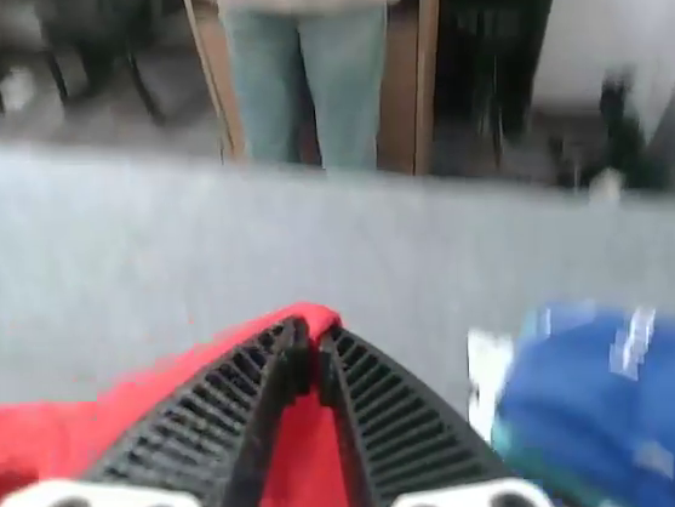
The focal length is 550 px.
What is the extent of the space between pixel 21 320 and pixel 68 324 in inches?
2.05

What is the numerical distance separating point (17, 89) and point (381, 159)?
1622mm

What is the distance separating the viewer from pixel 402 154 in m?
1.361

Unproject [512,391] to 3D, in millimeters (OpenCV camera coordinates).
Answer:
(117, 92, 371)

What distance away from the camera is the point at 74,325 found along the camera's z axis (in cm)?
52.8

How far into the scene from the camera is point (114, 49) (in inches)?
68.33

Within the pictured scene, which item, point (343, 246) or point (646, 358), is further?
point (343, 246)

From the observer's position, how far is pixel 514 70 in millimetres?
1645

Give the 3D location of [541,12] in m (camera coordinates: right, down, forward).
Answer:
(0.559, -0.661, 1.503)

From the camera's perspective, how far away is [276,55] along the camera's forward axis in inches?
41.18

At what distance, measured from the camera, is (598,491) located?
0.338 m

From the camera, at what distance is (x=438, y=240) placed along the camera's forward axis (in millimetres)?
533

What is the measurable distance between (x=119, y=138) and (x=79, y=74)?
0.462 meters

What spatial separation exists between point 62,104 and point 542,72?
1.713m

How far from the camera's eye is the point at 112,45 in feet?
5.667

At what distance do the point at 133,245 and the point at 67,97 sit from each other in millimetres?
1765

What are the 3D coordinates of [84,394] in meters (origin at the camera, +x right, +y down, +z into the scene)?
(-0.215, 0.120, 0.475)

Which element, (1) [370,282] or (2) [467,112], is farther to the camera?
(2) [467,112]

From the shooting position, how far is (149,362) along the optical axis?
48.7 cm

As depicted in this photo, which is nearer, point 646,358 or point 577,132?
point 646,358

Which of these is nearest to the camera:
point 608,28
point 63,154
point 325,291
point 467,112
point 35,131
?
point 325,291

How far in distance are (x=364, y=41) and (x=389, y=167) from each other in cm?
43.4

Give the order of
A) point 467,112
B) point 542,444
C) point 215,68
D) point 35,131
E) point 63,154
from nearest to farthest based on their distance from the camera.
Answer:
1. point 542,444
2. point 63,154
3. point 215,68
4. point 467,112
5. point 35,131
